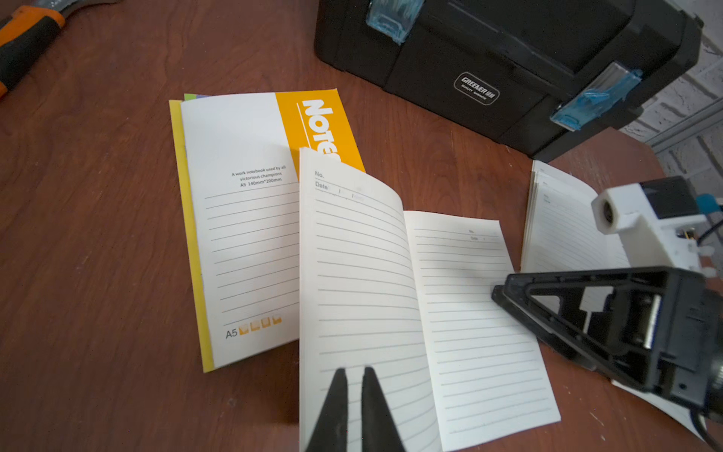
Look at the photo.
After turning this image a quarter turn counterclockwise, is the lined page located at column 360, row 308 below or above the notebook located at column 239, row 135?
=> above
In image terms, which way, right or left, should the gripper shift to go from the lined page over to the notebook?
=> left
